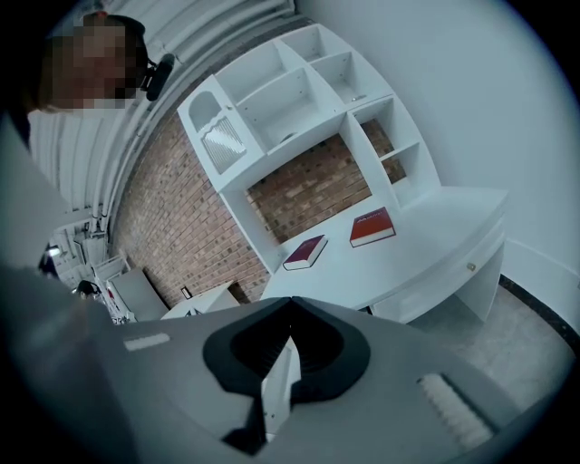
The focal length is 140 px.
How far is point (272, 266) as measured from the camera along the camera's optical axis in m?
0.722

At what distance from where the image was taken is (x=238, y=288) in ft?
3.780

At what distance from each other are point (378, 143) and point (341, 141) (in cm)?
25.1

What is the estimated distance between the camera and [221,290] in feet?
3.269

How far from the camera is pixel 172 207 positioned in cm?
105.8

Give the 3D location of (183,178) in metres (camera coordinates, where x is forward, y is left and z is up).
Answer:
(0.966, 0.931, 0.429)

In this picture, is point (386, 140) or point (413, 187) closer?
point (413, 187)

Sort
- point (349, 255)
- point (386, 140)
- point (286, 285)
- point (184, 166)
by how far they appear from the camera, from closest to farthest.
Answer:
1. point (349, 255)
2. point (286, 285)
3. point (386, 140)
4. point (184, 166)

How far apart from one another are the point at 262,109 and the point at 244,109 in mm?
117

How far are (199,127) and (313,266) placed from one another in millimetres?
900

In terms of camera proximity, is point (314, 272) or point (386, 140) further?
point (386, 140)

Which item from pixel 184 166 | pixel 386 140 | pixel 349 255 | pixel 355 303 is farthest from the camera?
pixel 184 166

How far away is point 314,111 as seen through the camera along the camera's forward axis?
662 millimetres

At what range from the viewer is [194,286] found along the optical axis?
4.155ft

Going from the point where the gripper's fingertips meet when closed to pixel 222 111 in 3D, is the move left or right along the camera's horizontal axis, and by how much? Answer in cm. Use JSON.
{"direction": "left", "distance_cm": 32.7}

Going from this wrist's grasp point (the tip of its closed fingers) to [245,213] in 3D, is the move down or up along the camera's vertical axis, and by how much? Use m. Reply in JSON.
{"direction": "up", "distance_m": 0.139}

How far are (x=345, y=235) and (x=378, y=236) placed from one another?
0.702 feet

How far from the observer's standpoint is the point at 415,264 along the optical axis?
10.20 inches

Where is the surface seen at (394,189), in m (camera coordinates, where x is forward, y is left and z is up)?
(0.684, -0.613, 0.230)

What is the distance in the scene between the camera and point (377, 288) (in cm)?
27.6

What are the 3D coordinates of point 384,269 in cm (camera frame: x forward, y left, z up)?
(31.3, -24.6, -10.8)

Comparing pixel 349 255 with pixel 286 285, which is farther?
pixel 286 285

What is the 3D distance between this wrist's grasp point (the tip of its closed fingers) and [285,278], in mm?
506

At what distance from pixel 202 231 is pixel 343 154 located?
4.036 feet

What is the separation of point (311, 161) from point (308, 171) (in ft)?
0.216

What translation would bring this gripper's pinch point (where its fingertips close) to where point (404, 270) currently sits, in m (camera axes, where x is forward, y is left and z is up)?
(0.160, -0.280, -0.048)

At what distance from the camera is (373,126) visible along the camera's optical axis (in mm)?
685
